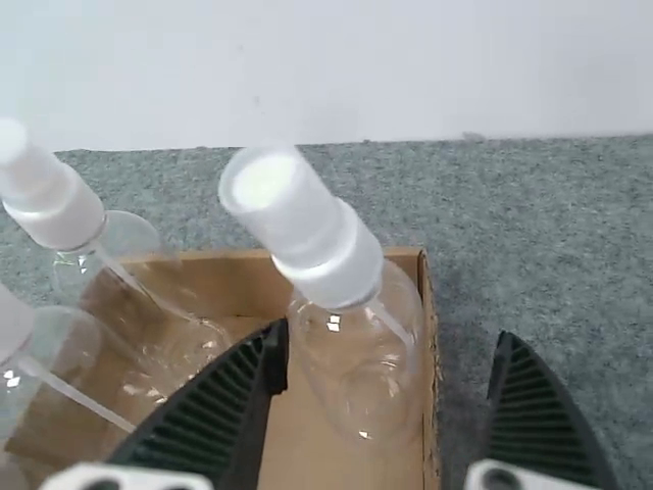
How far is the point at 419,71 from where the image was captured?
29.0 cm

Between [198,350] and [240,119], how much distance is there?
0.180m

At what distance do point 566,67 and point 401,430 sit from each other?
226 mm

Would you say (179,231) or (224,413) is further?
(179,231)

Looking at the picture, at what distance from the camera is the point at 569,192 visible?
0.266 meters

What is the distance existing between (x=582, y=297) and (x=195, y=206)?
24.6 cm

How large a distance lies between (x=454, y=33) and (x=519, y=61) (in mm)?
43

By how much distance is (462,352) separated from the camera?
0.217 meters

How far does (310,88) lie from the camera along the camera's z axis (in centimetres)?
31.0

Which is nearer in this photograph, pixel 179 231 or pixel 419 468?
pixel 419 468

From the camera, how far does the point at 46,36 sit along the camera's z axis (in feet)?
0.999

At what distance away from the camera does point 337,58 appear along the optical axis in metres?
0.291

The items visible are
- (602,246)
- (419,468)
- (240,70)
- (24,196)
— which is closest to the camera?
(24,196)

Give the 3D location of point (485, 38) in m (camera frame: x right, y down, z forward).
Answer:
(0.086, -0.120, 0.267)

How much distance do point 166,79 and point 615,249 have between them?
29.7cm

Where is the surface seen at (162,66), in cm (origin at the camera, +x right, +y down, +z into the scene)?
(-11.7, -12.1, 31.2)

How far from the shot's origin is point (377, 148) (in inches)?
12.88

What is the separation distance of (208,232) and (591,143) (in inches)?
9.86

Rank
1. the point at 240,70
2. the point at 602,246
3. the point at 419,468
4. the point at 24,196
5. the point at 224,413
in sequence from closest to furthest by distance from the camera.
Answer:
1. the point at 224,413
2. the point at 24,196
3. the point at 419,468
4. the point at 602,246
5. the point at 240,70

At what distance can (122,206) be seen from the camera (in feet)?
1.108

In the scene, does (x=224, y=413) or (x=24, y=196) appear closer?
(x=224, y=413)

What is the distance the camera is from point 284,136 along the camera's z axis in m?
0.342

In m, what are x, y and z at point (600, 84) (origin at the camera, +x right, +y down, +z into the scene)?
(0.158, -0.097, 0.276)
